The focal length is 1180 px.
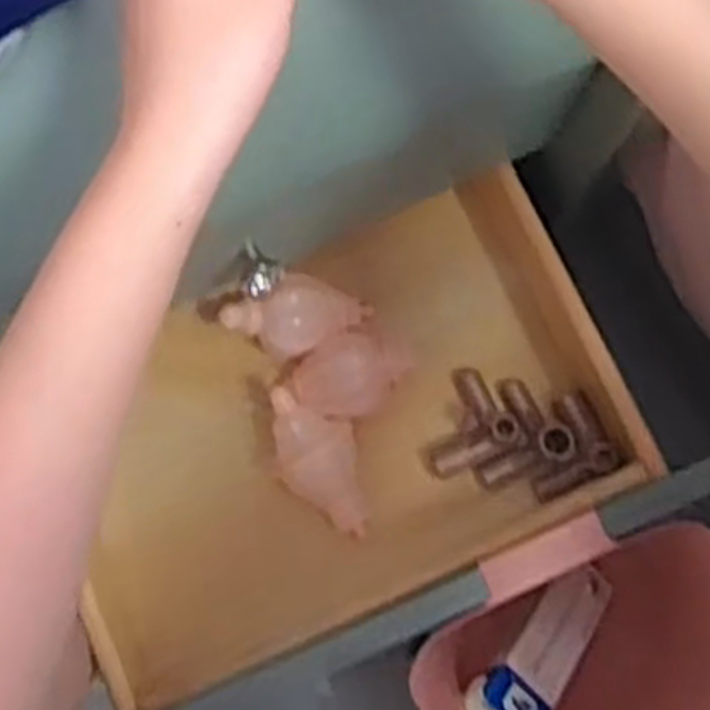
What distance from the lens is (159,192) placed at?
348 mm

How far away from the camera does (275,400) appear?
70.4 cm

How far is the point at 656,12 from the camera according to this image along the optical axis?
330 millimetres

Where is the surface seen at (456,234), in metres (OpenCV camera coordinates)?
(0.067, -0.081, 0.782)

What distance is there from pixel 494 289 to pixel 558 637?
0.707 ft

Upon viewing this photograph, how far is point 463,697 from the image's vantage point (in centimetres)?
69.9

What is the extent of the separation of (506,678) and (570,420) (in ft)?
0.506

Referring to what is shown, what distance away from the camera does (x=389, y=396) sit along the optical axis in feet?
2.379

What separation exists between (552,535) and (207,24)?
1.274 ft

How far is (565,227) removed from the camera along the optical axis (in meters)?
0.788

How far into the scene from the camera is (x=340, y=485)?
71.3 cm

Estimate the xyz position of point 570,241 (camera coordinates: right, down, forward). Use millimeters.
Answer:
(144, -78, 791)

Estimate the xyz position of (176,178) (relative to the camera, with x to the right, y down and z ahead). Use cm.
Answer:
(-5.4, -5.3, 34.9)

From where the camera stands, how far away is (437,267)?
78.4cm

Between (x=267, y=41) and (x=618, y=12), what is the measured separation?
4.17 inches

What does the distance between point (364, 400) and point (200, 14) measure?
395 millimetres

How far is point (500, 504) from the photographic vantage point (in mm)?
748

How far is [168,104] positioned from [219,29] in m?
0.028
